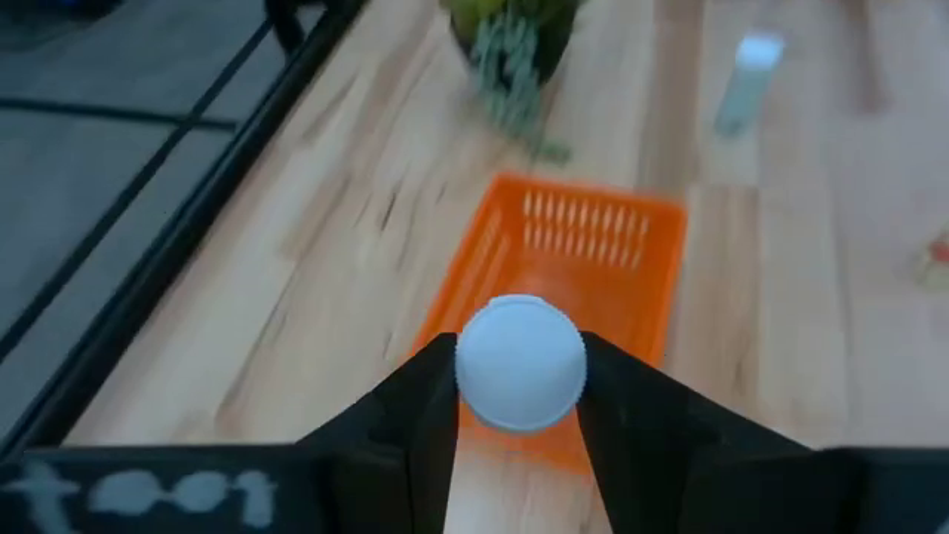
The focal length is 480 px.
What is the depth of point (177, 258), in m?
0.367
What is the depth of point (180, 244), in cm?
37.0
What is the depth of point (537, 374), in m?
0.095
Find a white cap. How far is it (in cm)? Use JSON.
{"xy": [519, 350], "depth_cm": 9.6}
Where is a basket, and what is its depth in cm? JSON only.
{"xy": [574, 245], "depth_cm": 30.6}
